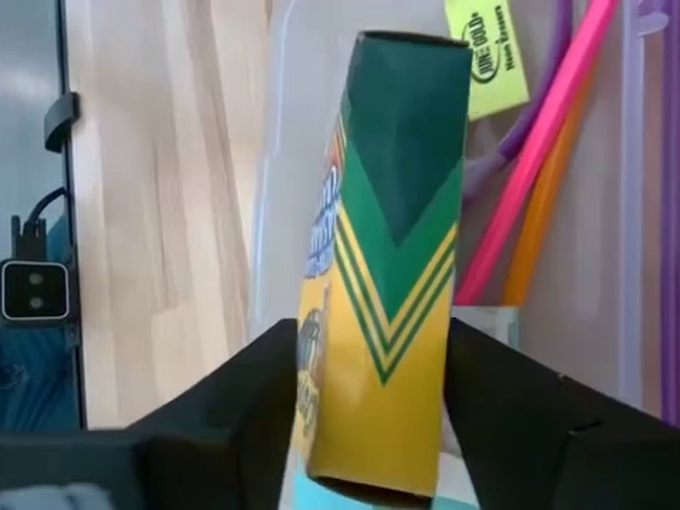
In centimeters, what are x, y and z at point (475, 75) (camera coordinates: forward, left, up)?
(15.6, -4.5, 6.0)

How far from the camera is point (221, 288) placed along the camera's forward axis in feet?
0.827

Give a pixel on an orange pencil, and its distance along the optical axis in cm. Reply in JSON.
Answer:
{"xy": [530, 255], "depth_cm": 15.3}

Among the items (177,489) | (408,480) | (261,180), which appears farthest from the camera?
(261,180)

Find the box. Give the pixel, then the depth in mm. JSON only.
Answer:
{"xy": [384, 269], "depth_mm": 83}

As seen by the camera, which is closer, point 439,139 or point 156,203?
point 439,139

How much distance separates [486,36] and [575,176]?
0.055 m

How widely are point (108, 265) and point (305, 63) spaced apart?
0.207m

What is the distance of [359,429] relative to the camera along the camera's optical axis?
78 mm

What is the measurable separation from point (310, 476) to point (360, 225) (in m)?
0.045

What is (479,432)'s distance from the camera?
8.4 centimetres

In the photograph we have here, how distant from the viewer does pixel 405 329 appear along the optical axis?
0.081 meters

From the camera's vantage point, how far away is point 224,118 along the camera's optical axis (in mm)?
264

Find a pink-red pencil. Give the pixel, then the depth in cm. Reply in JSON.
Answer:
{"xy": [544, 142], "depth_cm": 15.0}

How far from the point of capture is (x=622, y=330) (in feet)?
0.460

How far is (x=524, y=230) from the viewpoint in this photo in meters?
0.155

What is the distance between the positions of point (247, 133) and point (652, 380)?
21.0cm

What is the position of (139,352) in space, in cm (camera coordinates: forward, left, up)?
(29.4, 13.1, -6.3)

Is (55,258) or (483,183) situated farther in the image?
(55,258)

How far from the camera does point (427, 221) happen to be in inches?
3.33
